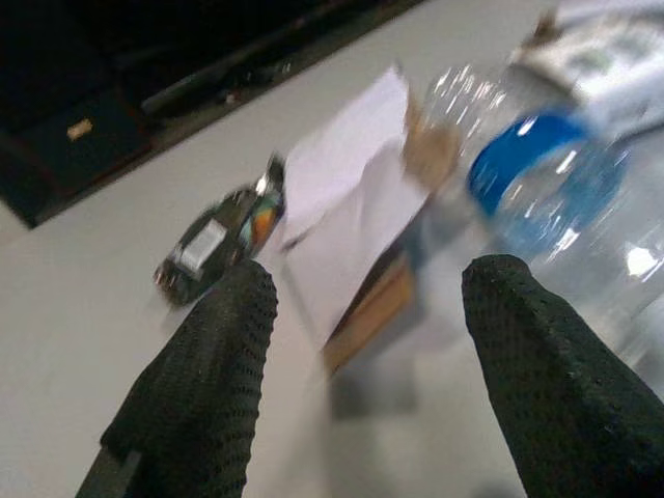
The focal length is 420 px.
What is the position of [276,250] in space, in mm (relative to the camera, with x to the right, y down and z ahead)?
(-33, 2, 243)

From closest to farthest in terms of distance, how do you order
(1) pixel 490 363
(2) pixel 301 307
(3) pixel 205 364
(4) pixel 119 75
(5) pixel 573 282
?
(3) pixel 205 364
(1) pixel 490 363
(5) pixel 573 282
(2) pixel 301 307
(4) pixel 119 75

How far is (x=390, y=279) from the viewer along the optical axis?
161mm

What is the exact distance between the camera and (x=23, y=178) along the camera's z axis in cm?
84.3

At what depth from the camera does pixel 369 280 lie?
0.166 meters

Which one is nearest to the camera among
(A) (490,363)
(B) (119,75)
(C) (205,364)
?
(C) (205,364)

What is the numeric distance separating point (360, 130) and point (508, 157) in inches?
5.19

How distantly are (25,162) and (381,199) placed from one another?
92.9 cm

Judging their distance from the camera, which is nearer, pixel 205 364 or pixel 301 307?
pixel 205 364

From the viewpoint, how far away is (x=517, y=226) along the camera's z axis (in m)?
0.157

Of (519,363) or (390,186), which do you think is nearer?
(519,363)

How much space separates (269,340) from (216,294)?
1.8cm

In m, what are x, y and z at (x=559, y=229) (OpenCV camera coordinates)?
(0.081, -0.006, 0.151)

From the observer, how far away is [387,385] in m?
0.148

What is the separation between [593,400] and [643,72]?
204mm

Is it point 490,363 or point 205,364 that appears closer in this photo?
point 205,364

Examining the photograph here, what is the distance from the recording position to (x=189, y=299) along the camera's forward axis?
0.231 metres

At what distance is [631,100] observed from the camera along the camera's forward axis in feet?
0.635

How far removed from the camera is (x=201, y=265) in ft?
0.724

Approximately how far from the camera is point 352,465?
0.131 metres

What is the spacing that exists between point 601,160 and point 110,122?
96.1cm

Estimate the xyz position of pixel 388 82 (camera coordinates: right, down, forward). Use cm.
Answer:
(3.6, -10.8, 27.6)

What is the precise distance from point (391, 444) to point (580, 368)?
0.277 feet
